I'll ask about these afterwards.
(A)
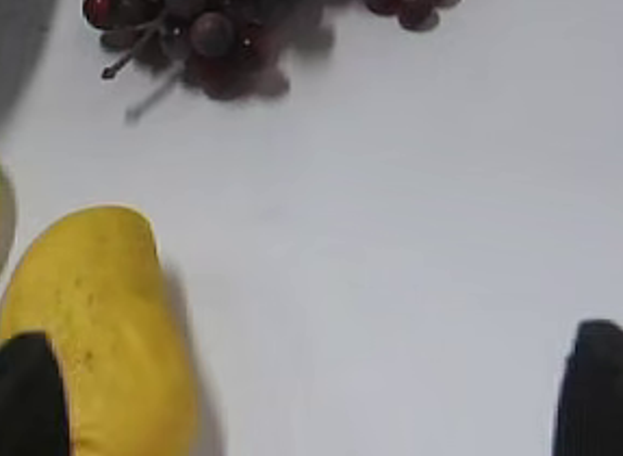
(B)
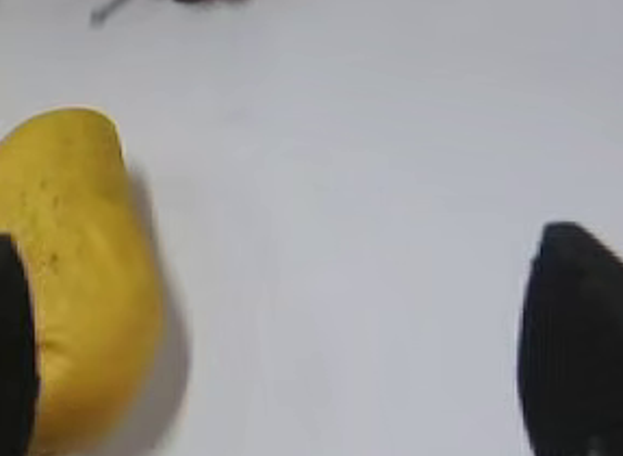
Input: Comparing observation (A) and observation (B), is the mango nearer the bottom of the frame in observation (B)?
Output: no
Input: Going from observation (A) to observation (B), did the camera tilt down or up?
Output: down
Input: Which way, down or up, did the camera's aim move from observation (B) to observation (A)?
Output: up
